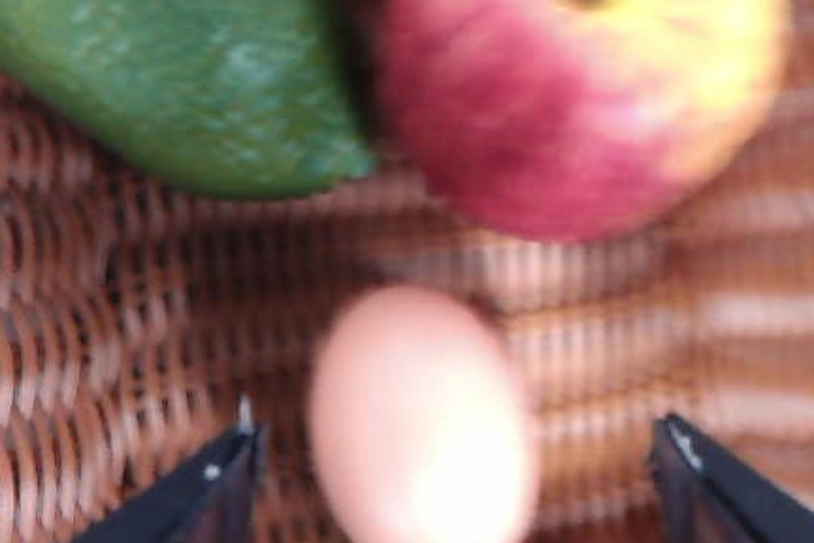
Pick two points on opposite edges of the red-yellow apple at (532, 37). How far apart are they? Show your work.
Actual size: about 6.7 cm
Opposite edges: (386, 18), (780, 70)
Size in pixels = sqrt((780 - 386)^2 + (70 - 18)^2) = 397 px
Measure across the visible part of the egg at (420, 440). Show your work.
Actual size: about 4.4 cm
Opposite edges: (309, 440), (536, 440)
Size in pixels = 536 - 309 = 227 px
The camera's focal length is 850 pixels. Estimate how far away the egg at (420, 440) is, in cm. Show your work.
Depth = focal length * actual size / size in pixels = 850 * 4.4 / 227 = 16.5 cm
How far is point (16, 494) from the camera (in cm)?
15.9
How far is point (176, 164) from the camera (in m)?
0.154
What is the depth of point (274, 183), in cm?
16.1
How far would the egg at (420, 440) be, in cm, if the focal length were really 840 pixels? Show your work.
Depth = focal length * actual size / size in pixels = 840 * 4.4 / 227 = 16.3 cm
